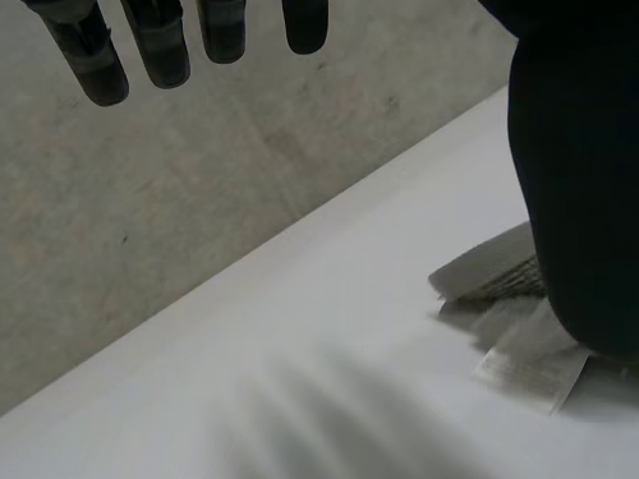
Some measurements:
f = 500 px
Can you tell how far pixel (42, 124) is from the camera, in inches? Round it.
23 inches
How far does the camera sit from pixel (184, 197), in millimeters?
645 millimeters
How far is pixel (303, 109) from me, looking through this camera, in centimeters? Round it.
69 centimeters
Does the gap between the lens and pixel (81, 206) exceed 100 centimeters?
No
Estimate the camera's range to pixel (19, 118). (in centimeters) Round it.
57 centimeters
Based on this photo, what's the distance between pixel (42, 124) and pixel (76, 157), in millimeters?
50 millimeters
